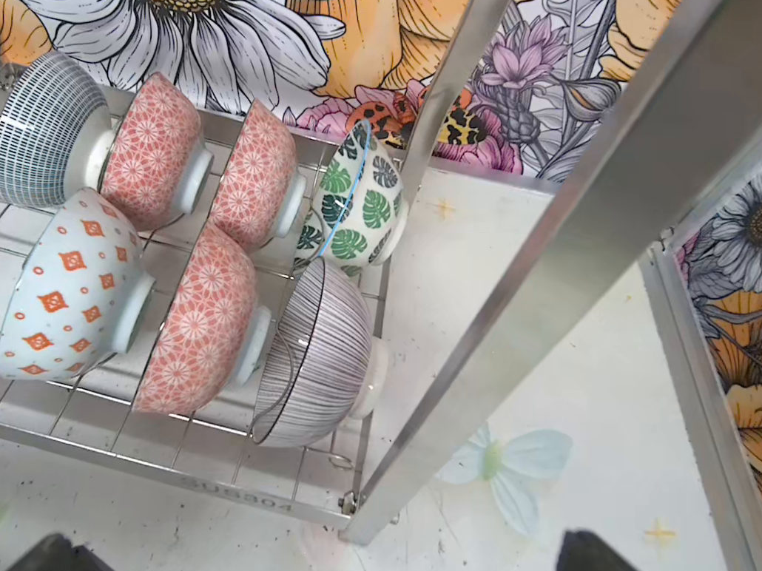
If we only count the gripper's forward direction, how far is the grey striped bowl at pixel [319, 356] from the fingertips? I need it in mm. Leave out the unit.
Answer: 147
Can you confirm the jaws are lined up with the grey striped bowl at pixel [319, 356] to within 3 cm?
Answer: No.
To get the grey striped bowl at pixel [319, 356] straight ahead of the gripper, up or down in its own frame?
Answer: down
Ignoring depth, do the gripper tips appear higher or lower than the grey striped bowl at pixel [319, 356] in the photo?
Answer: Lower.
